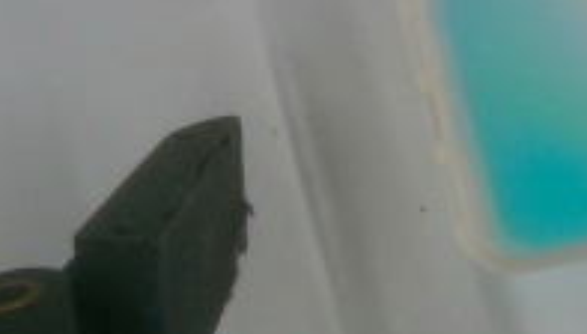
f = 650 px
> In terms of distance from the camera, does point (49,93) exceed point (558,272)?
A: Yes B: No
B: No
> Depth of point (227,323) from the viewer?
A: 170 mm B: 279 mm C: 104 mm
A: 170 mm
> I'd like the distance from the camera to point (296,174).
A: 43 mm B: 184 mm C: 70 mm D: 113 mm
B: 184 mm
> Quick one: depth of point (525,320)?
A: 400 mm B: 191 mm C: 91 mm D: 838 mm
B: 191 mm
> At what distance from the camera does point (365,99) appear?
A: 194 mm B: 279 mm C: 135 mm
A: 194 mm
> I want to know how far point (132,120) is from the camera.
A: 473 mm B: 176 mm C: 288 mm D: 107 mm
B: 176 mm
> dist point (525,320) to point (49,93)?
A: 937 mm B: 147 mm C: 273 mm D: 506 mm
B: 147 mm
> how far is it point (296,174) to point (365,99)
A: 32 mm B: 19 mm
A: 32 mm
